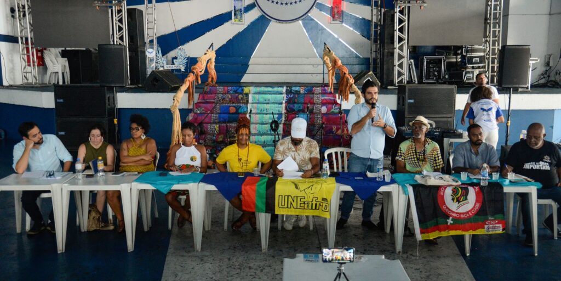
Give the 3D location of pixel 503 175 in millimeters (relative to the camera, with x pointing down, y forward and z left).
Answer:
(326, 4656, -2089)

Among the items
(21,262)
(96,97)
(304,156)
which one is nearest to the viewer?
(21,262)

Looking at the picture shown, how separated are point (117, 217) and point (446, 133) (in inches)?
182

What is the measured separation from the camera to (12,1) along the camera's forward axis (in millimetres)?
11859

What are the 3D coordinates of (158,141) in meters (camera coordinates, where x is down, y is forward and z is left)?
(0.03, 9.55, 2.34)

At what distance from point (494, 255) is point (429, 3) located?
338 inches

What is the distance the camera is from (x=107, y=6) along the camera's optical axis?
11539mm

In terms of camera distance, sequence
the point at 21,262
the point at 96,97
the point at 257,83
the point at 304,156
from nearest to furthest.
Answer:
the point at 21,262
the point at 304,156
the point at 96,97
the point at 257,83

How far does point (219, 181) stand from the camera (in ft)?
14.7

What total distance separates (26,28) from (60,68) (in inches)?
47.2

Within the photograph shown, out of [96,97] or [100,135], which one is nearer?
[100,135]

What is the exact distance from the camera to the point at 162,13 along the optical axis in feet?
41.1

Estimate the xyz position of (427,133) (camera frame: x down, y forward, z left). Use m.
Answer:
(-0.11, 7.23, -2.13)

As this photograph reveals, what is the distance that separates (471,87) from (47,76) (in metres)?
10.2

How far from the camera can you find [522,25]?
12.5 metres

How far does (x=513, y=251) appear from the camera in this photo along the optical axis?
14.8 feet

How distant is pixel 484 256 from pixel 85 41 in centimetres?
1035

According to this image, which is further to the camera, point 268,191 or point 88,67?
point 88,67

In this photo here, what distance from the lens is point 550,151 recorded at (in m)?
4.73

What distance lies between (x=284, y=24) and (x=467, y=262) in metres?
9.30

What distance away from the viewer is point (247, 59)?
12.6 metres

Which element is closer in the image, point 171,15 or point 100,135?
point 100,135

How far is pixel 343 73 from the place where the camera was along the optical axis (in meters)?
8.06
